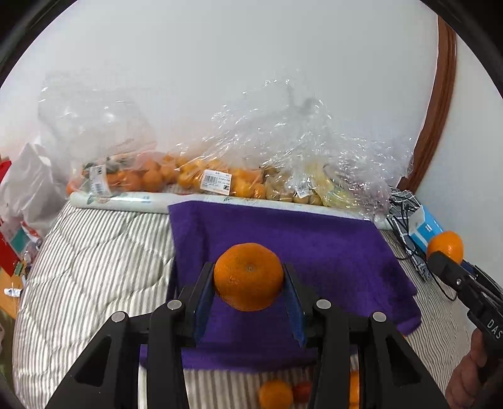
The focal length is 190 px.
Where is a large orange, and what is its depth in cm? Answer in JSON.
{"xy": [248, 271], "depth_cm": 9.7}
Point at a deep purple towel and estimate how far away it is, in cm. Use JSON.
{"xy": [339, 256], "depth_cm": 28.1}
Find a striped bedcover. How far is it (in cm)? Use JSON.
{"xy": [100, 263], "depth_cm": 20.1}
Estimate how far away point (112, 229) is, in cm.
24.6
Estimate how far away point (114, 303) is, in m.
0.170
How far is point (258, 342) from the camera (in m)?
0.171
